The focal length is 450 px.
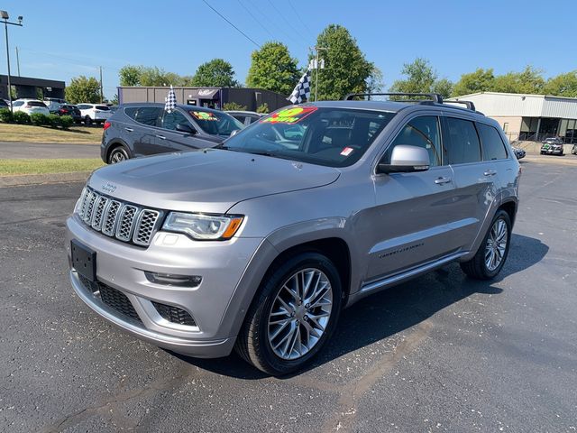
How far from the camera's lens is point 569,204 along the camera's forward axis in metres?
11.9

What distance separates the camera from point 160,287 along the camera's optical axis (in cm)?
250

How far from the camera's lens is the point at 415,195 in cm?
362

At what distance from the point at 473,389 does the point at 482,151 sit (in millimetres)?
2716

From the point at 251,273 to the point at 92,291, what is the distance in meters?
1.21

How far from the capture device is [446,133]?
4266 millimetres

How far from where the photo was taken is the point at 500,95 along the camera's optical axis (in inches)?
2210

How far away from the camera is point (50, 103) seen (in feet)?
127

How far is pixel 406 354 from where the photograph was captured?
135 inches

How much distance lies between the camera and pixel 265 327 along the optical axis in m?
2.75

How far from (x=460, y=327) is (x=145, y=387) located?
265 centimetres

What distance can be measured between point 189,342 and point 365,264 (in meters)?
1.38

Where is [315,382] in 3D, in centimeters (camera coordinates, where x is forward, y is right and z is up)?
(296, 18, -109)

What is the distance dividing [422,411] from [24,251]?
4.42 m

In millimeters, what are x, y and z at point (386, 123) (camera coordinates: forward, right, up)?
(3643, 788, 752)

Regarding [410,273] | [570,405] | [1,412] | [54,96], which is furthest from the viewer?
[54,96]

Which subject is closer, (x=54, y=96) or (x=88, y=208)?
(x=88, y=208)

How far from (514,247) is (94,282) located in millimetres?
6097

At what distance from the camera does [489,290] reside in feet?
16.2

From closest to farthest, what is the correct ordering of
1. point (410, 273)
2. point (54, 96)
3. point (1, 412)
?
point (1, 412)
point (410, 273)
point (54, 96)

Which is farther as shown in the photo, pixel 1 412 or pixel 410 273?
pixel 410 273

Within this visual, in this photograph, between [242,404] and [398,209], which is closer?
[242,404]

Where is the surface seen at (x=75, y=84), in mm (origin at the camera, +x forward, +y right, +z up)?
(65562, -30922, 19155)
